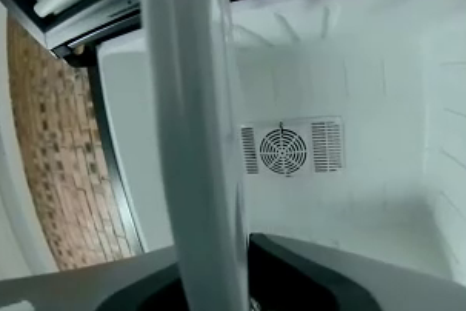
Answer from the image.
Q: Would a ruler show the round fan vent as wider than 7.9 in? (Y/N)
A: N.
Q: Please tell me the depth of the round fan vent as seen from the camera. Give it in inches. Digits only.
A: 15.8
